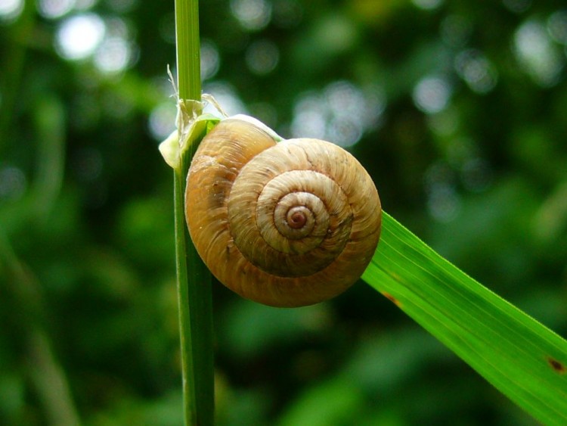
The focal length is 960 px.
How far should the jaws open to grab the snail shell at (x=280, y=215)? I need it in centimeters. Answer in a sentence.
I'd estimate 1.6 cm.
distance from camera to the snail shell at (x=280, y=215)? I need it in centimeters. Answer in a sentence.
It's roughly 7.7 cm from the lens.
